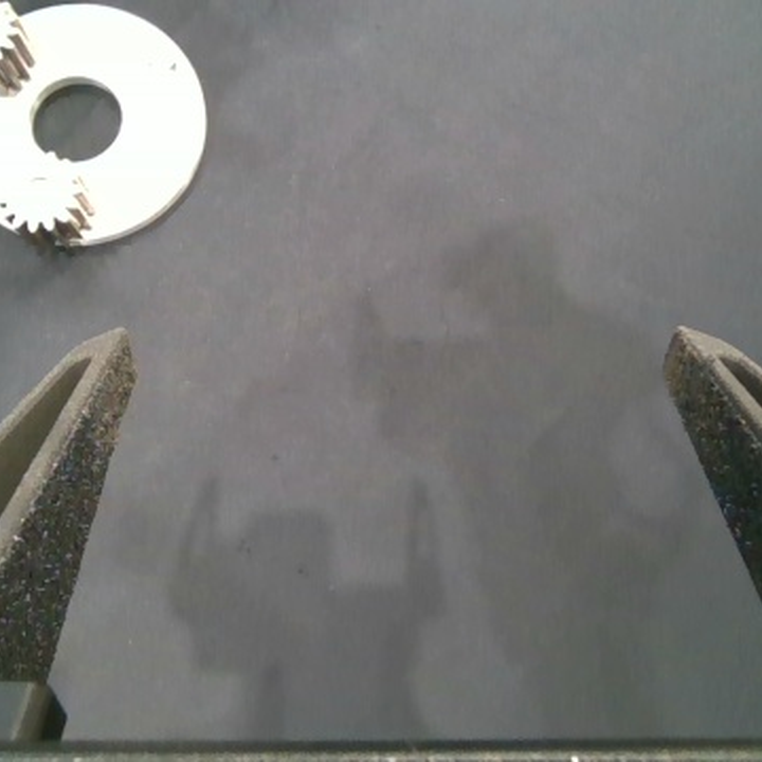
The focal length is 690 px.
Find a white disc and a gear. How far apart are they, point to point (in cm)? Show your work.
White disc: at (98, 49), depth ≈ 37.4 cm
Gear: at (51, 210), depth ≈ 34.9 cm
Gap across the image ≈ 9.6 cm
Depth gap = 37.4 - 34.9 = 2.5 cm
Distance = √(gap across the image² + depth gap²) = √(9.6² + 2.5²) = 9.9 cm
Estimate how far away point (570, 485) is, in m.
0.361
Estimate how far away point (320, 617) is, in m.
0.343
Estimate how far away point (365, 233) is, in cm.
37.6
